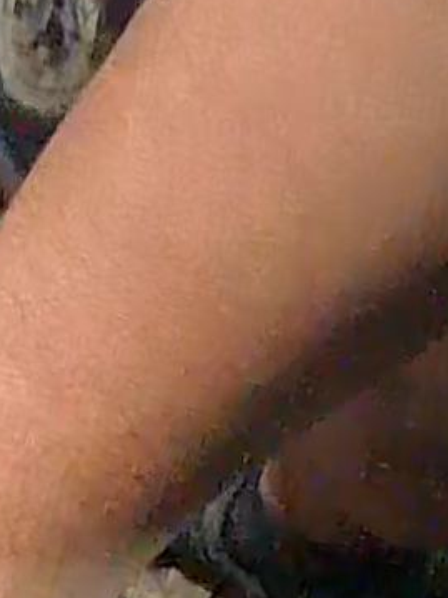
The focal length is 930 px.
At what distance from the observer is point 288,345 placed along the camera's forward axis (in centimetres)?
18.3

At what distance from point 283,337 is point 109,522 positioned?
50 millimetres

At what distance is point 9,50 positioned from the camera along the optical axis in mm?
696

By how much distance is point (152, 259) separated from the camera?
17.6 centimetres

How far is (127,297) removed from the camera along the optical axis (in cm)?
17.7

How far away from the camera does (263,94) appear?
0.173 metres

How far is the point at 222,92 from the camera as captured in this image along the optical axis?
175 millimetres

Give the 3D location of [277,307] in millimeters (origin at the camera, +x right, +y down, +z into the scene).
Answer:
(10, 2, 180)

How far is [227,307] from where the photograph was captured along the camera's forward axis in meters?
0.179

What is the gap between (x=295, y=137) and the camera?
0.173m

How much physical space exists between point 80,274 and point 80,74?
0.545m

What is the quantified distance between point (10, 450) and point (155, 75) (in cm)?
7.8

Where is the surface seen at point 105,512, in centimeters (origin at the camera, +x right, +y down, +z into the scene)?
(-2.3, 4.2, 18.2)

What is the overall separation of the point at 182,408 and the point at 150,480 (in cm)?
1.6

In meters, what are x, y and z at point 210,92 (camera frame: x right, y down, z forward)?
(-0.003, -0.039, 0.176)

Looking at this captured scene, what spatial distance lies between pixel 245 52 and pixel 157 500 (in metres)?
0.089

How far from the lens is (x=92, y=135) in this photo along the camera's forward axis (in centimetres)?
18.9

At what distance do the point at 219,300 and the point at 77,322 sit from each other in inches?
1.09
